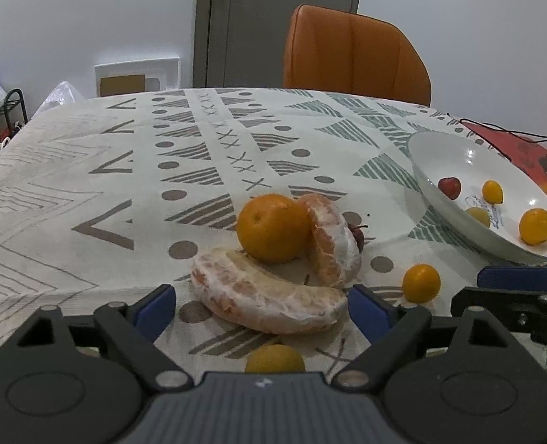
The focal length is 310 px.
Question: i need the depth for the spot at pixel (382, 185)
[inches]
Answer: 10.5 inches

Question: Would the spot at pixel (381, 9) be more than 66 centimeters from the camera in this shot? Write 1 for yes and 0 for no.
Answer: 1

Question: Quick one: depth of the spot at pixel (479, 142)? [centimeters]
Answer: 39.5 centimeters

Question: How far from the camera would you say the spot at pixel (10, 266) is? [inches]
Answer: 5.6 inches

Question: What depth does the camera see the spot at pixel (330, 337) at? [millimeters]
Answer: 152 millimeters

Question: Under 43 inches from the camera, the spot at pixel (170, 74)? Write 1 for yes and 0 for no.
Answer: 0

